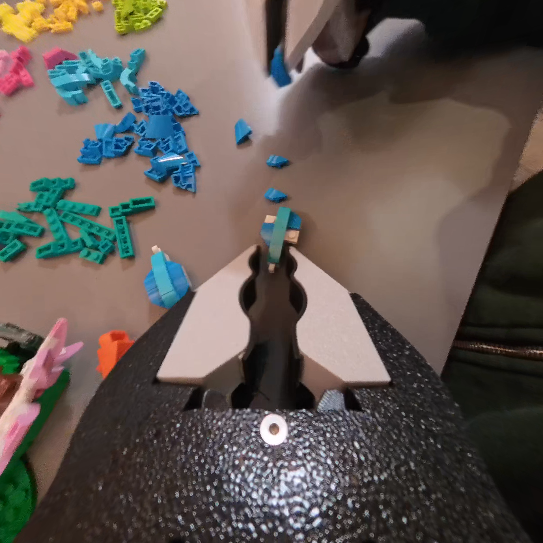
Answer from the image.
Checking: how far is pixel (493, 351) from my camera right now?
Around 12.4 centimeters.
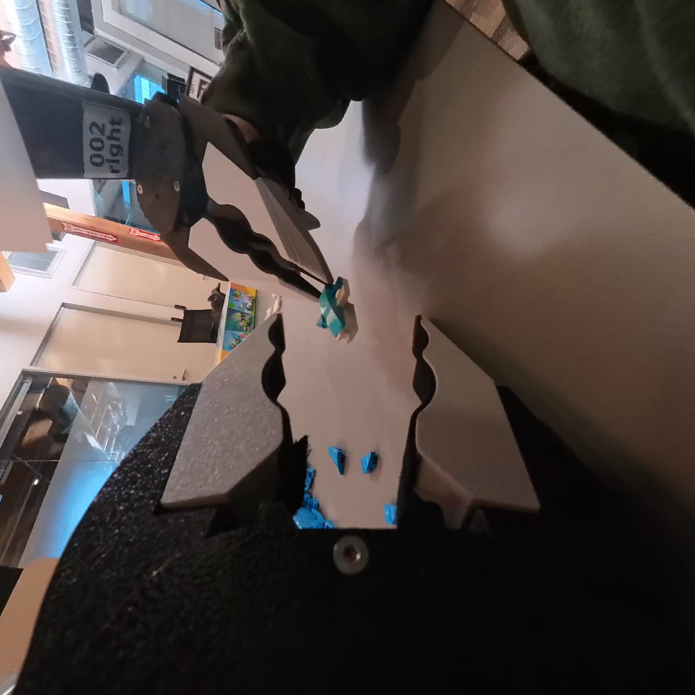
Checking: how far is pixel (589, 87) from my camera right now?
Around 9.4 centimeters.
